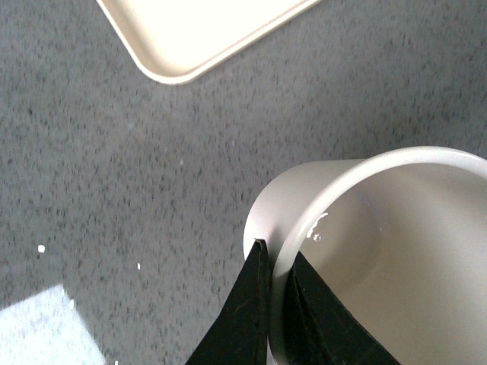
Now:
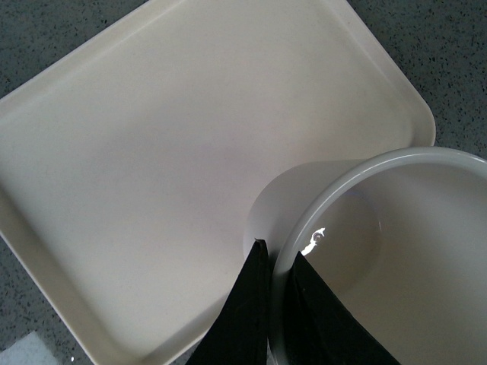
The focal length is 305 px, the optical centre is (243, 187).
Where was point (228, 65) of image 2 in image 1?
out of view
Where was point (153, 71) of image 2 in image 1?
out of view
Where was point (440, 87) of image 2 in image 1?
out of view
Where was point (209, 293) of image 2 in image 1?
[248, 26]
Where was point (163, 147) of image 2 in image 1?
out of view
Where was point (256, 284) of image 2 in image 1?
on the gripper
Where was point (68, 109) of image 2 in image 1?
out of view
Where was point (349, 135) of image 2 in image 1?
out of view
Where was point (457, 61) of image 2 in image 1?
out of view
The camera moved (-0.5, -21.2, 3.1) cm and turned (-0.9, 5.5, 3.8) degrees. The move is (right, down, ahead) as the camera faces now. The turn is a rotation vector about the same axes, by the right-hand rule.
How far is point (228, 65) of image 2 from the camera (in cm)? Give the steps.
In image 1: out of view, so can't triangulate
Depth by eye ≈ 23.6 cm
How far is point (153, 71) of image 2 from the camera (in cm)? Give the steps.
In image 1: out of view, so can't triangulate
Depth by eye ≈ 23.2 cm
